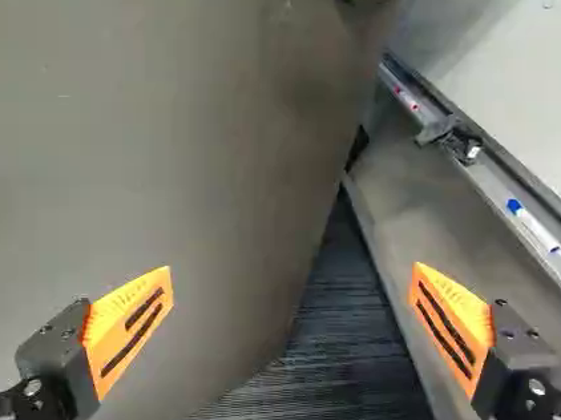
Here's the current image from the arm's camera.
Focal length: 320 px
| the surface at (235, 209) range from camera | 421 millimetres |
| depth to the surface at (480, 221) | 870 millimetres |
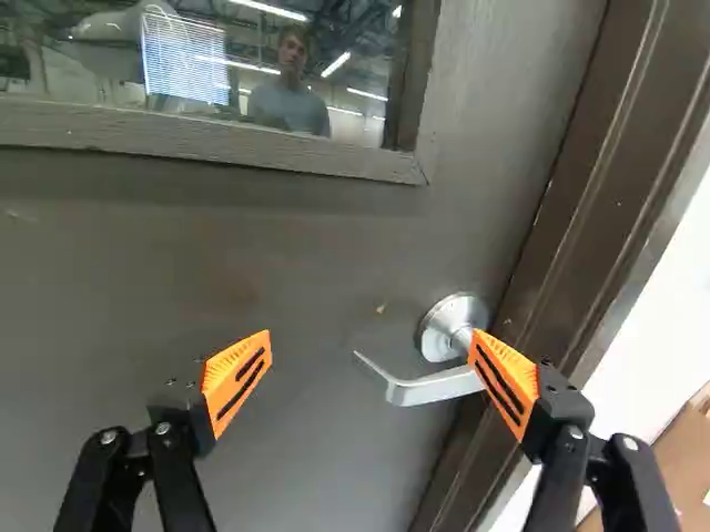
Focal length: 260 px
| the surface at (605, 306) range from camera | 223 millimetres |
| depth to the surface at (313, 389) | 247 millimetres |
